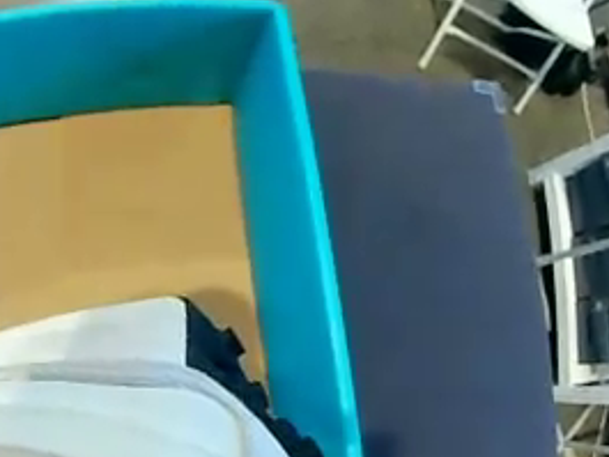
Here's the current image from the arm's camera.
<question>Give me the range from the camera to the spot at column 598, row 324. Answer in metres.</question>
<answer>1.285 m</answer>
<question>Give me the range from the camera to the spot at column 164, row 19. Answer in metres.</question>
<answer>0.275 m</answer>
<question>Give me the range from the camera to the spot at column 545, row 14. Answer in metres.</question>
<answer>1.226 m</answer>
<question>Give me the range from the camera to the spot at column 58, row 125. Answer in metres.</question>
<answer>0.355 m</answer>
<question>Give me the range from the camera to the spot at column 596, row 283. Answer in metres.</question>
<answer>1.303 m</answer>
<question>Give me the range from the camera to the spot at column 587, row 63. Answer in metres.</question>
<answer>1.745 m</answer>
